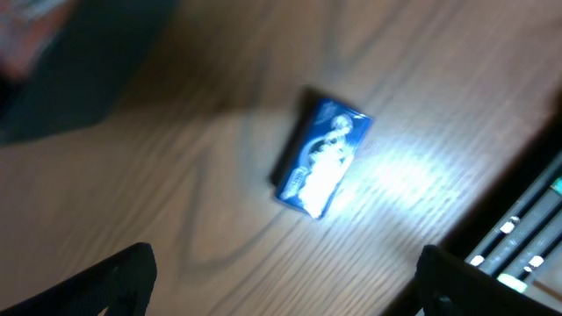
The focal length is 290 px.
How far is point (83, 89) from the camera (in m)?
0.15
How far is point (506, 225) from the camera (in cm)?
20.9
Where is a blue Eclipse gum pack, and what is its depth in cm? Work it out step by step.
Pixel: (340, 125)
Endpoints: (297, 208), (348, 107)
Apparent span = sqrt((348 - 297)**2 + (208 - 107)**2) = 113 px
Actual span ~ 7.5 cm
Distance from the camera = focal length * actual span / apparent span = 290 * 7.5 / 113 = 19.2 cm
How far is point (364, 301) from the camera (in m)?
0.25
